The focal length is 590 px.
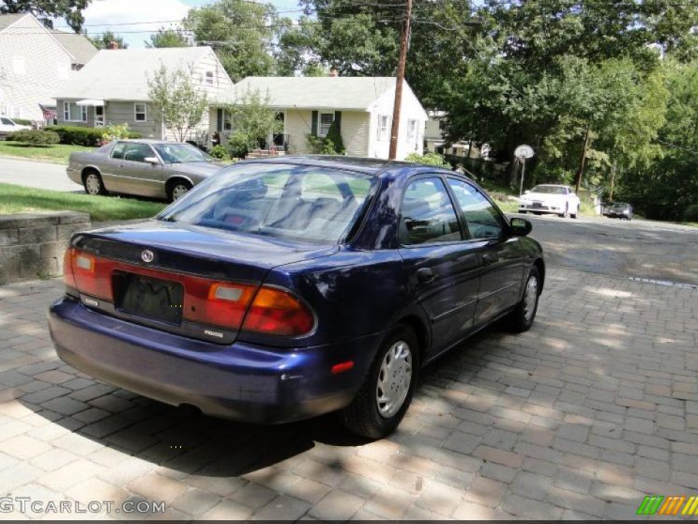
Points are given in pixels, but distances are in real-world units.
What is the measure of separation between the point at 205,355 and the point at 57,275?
4.63 meters

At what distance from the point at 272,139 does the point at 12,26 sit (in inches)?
1003

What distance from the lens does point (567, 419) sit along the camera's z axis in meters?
4.04

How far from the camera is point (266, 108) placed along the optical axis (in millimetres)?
32523

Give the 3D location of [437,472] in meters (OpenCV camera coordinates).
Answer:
(0.49, 1.15, 3.23)

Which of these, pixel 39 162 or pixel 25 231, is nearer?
pixel 25 231

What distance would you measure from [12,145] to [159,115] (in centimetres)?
765

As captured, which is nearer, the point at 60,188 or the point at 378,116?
the point at 60,188

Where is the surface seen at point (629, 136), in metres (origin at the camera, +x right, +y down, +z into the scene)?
(21.14, -9.42, 43.92)

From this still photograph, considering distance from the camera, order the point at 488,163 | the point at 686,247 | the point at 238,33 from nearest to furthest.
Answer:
the point at 686,247 < the point at 488,163 < the point at 238,33

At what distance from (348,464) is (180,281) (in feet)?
4.46

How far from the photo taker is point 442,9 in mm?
39484

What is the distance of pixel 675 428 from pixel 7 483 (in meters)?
4.03

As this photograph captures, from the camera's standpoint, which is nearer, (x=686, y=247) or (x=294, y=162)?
(x=294, y=162)

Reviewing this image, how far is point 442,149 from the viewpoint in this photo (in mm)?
47048

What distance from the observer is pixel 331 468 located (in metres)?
3.21

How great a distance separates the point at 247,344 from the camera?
2.81 metres

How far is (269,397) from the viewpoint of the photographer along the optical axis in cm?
273

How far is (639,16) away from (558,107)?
24.8 feet

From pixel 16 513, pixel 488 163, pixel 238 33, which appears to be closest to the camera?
pixel 16 513

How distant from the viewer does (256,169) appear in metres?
4.09

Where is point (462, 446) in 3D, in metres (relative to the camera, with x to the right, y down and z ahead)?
(0.69, 1.12, 3.56)

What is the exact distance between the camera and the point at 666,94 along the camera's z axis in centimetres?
4593
